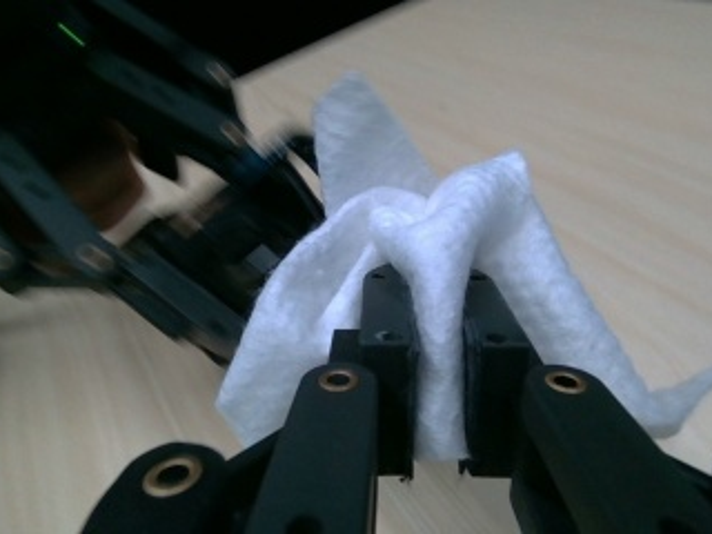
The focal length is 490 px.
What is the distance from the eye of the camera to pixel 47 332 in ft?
0.933

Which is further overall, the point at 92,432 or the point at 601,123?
the point at 601,123

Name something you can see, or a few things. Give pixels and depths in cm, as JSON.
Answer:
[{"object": "bunched white wipe", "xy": [439, 239], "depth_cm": 8.5}]

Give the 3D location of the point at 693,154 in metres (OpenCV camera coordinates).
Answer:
(0.192, -0.064, 0.266)

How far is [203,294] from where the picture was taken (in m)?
0.131

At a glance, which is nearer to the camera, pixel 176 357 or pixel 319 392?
pixel 319 392

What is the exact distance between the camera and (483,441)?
2.90 inches

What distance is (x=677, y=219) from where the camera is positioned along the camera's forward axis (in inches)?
9.23

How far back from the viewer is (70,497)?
204mm

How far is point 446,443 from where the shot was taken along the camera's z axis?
0.079m

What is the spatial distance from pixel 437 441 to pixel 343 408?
2.6 cm

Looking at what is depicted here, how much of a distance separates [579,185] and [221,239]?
0.213 m

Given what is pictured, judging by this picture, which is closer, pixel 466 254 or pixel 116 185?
pixel 466 254

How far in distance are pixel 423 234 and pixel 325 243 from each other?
0.022m

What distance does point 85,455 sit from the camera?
218 millimetres

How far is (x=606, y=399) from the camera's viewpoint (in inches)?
2.38

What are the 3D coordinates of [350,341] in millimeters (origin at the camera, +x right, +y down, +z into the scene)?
(-1, 12, 80)

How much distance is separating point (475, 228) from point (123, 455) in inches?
7.73
